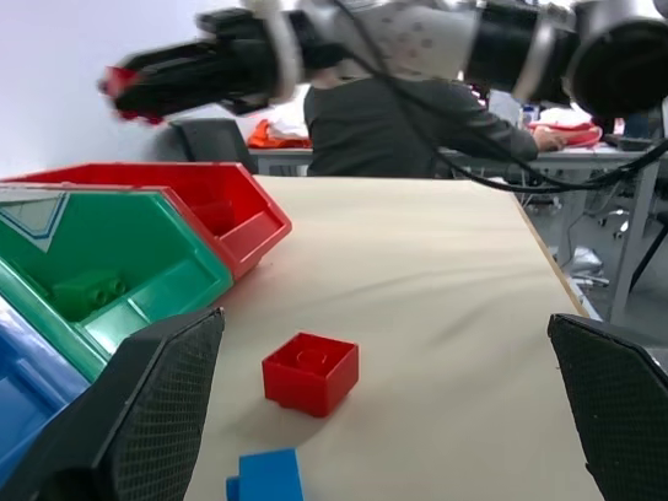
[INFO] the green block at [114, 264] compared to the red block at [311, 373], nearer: the red block
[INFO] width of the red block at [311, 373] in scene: 43 millimetres
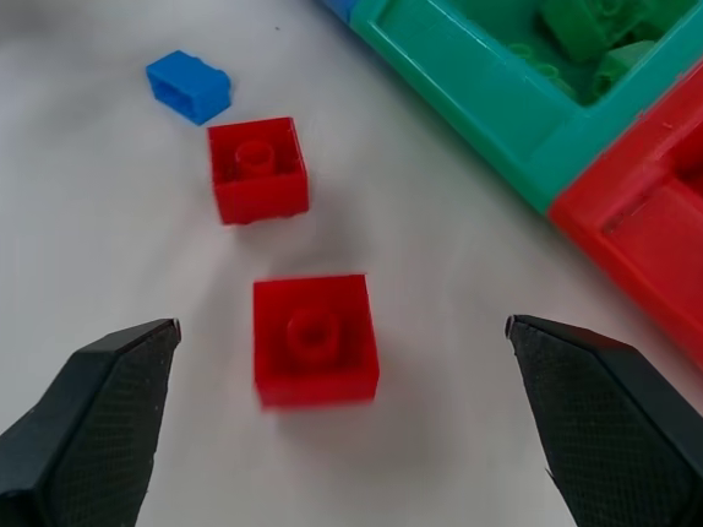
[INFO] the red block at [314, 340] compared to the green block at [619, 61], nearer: the red block
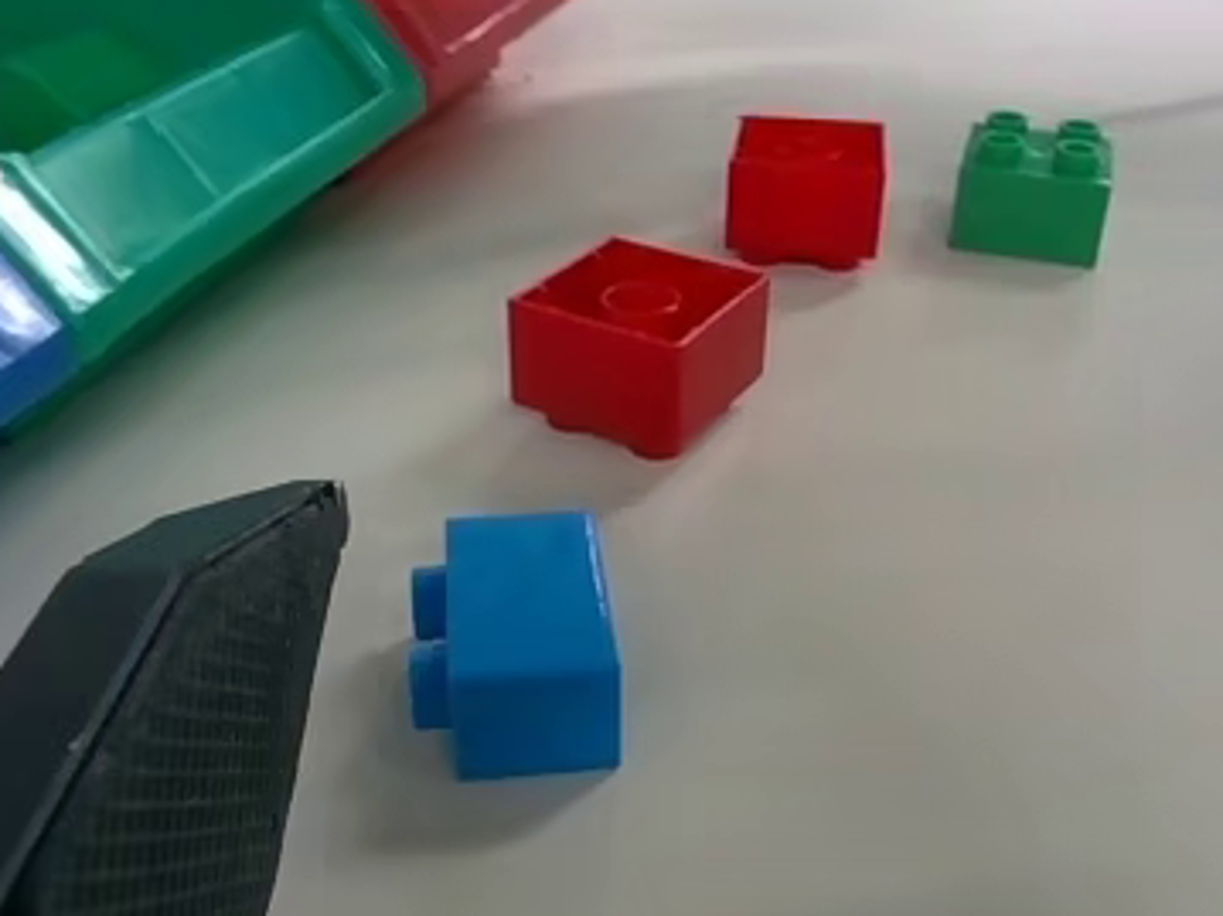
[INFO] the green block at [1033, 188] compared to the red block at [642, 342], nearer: the red block
